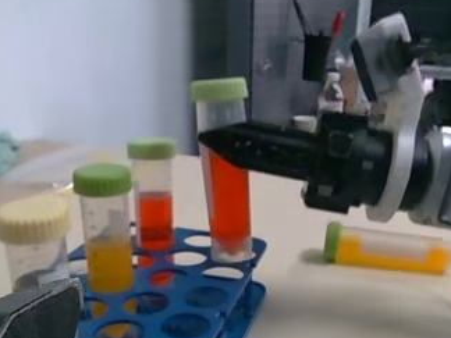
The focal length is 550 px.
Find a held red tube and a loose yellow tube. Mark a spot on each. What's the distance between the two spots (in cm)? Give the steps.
Held red tube: at (227, 171), depth: about 35.5 cm
Loose yellow tube: at (387, 248), depth: about 46.9 cm
Gap across the image: about 14.7 cm
Depth gap = 46.9 - 35.5 = 11.4 cm
Straight-line distance = sqrt(gap across the image^2 + depth gap^2) = sqrt(14.7^2 + 11.4^2) = 18.6 cm
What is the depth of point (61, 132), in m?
0.960
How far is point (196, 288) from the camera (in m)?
0.341
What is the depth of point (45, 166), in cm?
76.5
